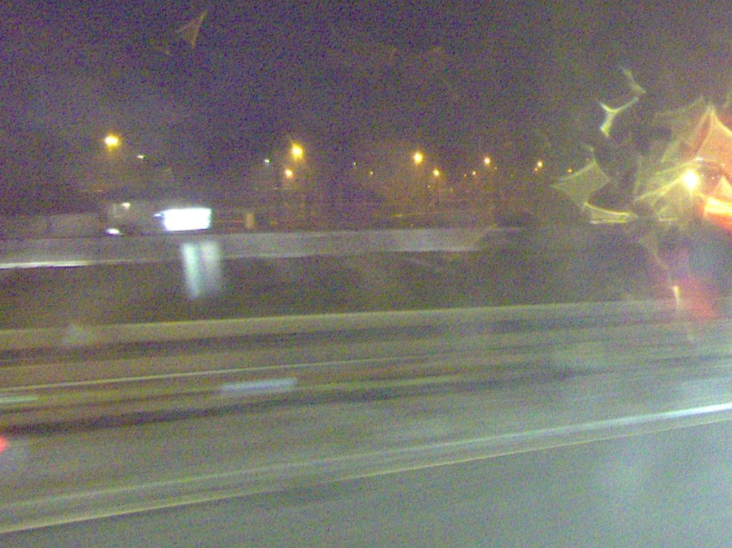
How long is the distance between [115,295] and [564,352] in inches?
186

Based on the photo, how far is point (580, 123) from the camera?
22.8ft

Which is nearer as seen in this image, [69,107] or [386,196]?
[69,107]

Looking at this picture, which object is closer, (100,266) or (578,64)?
(578,64)

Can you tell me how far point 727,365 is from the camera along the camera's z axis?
686 cm

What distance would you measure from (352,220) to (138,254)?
2623 millimetres

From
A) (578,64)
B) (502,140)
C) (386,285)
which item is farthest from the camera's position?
(502,140)

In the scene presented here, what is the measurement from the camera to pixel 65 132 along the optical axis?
10947 mm

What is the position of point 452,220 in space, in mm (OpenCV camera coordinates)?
(3710, -2173, 34274)

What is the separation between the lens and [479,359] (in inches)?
295

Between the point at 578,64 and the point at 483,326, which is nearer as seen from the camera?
the point at 483,326

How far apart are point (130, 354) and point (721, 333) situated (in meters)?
6.36

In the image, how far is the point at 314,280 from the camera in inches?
394

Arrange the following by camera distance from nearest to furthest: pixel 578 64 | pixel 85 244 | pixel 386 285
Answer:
1. pixel 578 64
2. pixel 386 285
3. pixel 85 244

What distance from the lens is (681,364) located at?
22.4 feet

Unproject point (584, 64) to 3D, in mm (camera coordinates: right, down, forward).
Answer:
(1944, -1812, 6911)

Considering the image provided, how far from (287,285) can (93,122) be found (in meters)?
3.38

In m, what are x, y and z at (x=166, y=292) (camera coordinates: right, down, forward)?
(-2.07, 0.18, 9.31)

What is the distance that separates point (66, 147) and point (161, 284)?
9.42 feet

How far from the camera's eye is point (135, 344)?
5106mm

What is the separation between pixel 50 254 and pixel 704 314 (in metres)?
8.35

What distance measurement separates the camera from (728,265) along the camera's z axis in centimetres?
1222

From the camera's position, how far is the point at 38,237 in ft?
39.3
